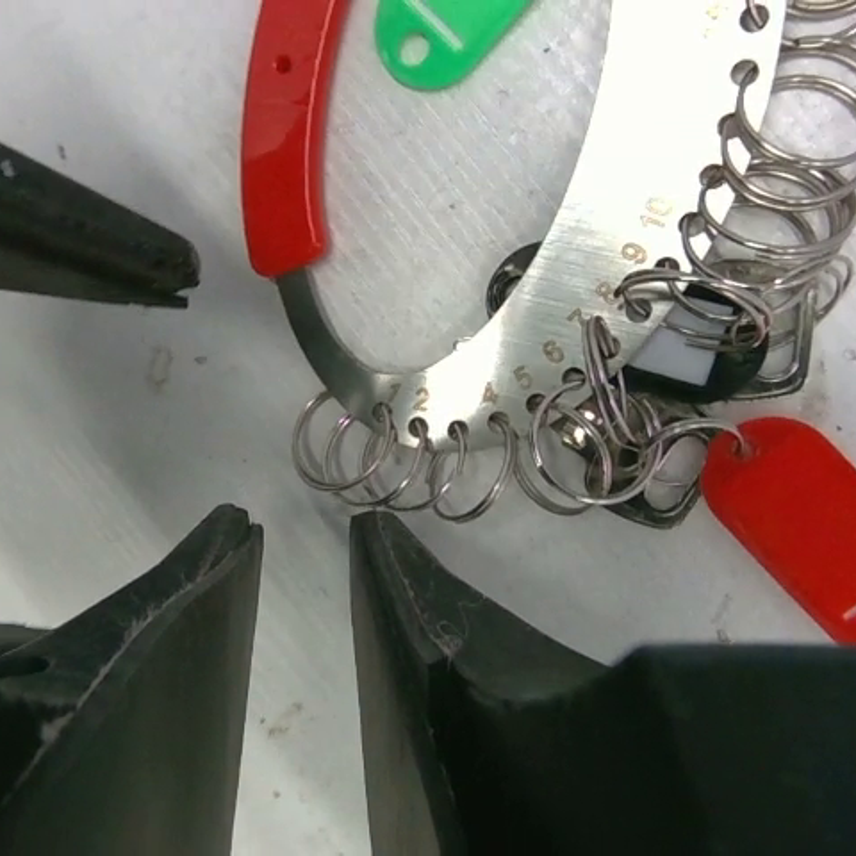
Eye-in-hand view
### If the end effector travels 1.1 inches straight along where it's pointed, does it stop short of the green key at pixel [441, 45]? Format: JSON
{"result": true}

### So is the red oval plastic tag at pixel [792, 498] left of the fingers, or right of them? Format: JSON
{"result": "right"}

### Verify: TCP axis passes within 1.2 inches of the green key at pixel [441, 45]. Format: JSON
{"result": false}

